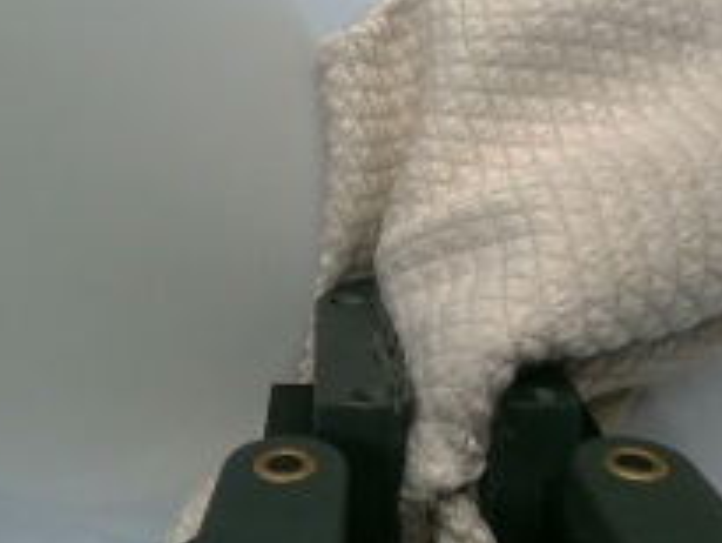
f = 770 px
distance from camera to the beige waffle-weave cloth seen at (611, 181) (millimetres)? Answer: 91 mm
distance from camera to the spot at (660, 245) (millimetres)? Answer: 87 mm
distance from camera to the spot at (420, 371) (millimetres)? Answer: 86 mm
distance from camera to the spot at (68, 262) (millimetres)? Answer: 117 mm
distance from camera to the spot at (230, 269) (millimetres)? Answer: 130 mm
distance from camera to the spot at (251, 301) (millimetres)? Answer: 129 mm
